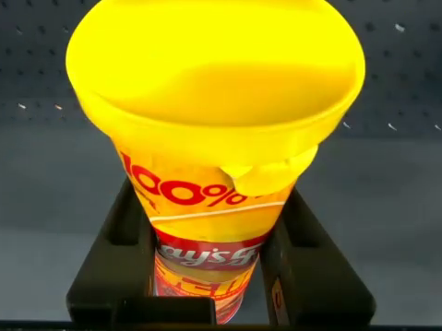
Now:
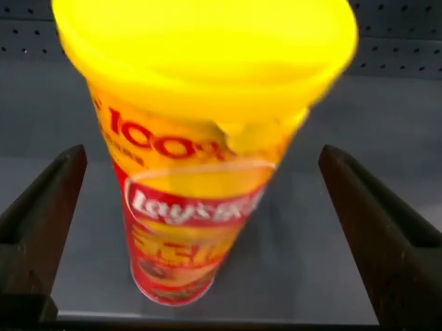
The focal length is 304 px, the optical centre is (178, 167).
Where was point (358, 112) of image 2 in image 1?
[380, 183]
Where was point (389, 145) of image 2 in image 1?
[415, 225]
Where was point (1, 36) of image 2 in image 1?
[27, 108]
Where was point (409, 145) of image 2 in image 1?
[439, 225]
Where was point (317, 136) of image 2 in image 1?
[331, 214]
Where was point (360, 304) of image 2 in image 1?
out of view
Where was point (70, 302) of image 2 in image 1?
out of view
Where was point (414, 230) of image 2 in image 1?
on the gripper
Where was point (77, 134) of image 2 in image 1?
[87, 208]
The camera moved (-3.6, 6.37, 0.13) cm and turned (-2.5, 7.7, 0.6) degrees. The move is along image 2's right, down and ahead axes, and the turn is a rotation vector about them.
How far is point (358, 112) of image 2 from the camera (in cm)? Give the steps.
In image 1: (380, 183)
Lens distortion: small
With the camera's turn undone = (380, 183) rotated by (2.5, -7.7, -0.6) degrees = (326, 167)
Disparity in y = 167 - 112 = 55 px
Pixels from centre = 167 - 167 = 0 px
Depth = (focal length * move down - pixels from centre * move ahead) / disparity = (304 * 6.37 - 0 * 0.13) / 55 = (1936.48 - 0) / 55 = 1936.48 / 55 = 35.2 cm
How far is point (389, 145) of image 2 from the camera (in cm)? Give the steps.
In image 1: (415, 225)
Lens distortion: small
With the camera's turn undone = (415, 225) rotated by (2.5, -7.7, -0.6) degrees = (354, 205)
Disparity in y = 205 - 145 = 60 px
Pixels from centre = 205 - 167 = 38 px
Depth = (focal length * move down - pixels from centre * move ahead) / disparity = (304 * 6.37 - 38 * 0.13) / 60 = (1936.48 - 4.94) / 60 = 1931.54 / 60 = 32.2 cm
